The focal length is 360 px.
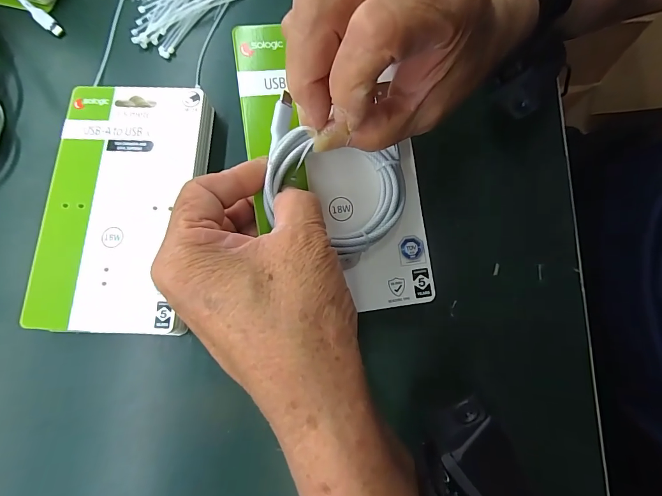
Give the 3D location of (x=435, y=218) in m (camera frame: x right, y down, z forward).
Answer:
(0.083, -0.024, 0.288)

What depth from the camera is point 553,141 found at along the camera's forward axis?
0.28 m

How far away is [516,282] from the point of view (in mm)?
260

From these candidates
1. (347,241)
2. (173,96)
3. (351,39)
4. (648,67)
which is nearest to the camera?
(351,39)

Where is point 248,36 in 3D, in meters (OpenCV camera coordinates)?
(-0.050, -0.128, 0.219)

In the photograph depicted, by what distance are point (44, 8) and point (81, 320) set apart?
0.28 meters

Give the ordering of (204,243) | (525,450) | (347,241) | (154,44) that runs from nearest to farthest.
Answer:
(204,243) → (347,241) → (525,450) → (154,44)

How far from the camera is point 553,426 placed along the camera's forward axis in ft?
0.77

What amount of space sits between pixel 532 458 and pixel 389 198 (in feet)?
0.60

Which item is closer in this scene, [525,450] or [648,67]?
[525,450]

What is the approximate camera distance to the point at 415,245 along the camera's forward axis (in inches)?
8.73

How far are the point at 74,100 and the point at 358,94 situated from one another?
245 millimetres

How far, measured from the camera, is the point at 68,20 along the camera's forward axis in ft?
1.03

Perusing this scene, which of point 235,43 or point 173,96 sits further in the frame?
point 173,96

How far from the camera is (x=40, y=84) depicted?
0.31m

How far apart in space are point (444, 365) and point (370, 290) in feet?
0.33

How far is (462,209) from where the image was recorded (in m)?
0.29

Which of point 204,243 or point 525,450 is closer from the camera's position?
point 204,243

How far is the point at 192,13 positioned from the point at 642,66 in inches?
42.32

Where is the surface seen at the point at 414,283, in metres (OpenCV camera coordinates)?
(0.050, 0.021, 0.219)

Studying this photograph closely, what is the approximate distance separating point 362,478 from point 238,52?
0.747ft

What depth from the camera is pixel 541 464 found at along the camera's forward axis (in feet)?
0.73

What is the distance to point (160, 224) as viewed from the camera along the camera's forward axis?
250 mm
